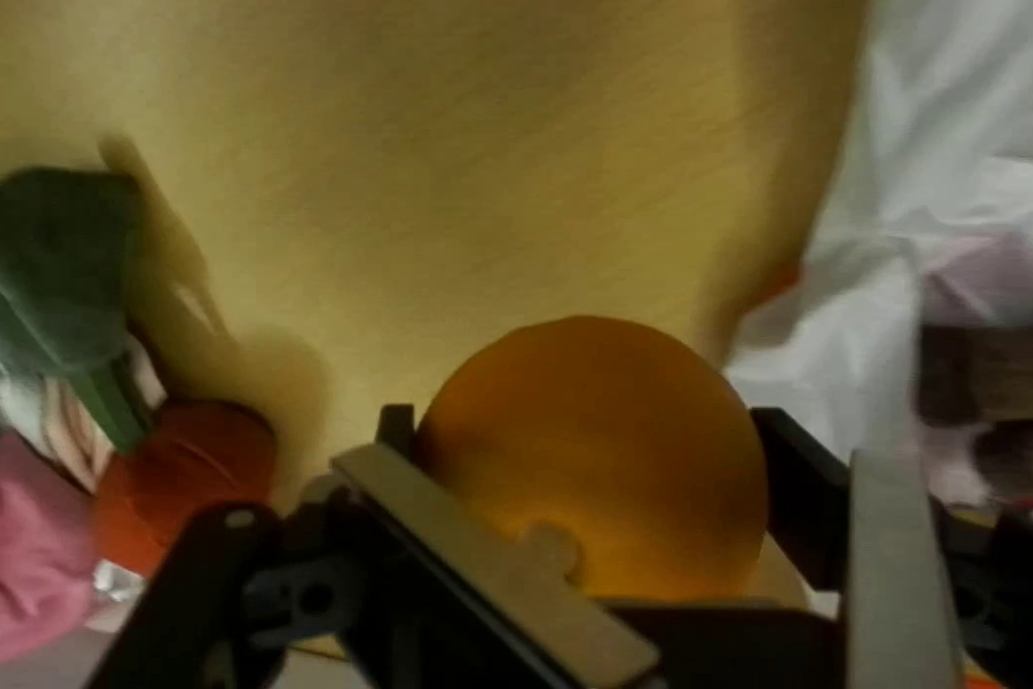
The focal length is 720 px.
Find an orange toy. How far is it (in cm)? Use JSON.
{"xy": [587, 436], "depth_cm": 12.8}
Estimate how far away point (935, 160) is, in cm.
20.3
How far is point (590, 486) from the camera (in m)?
0.13
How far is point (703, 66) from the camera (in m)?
0.23
